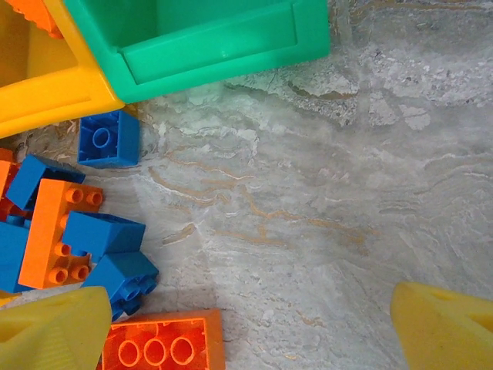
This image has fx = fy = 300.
in-plane offset from the gripper axis to the flat red-orange brick at x=166, y=343: 1.7 in left, 2.7 in down.
fingertips to the square blue brick at x=108, y=138 along approach axis: 4.4 in.
forward distance from the jaw tips along the gripper's pointing direction to the flat red-orange brick at x=166, y=343: 1.4 in.
wrist cam up-down from the gripper axis to the square blue brick at x=108, y=138: 0.7 in up.
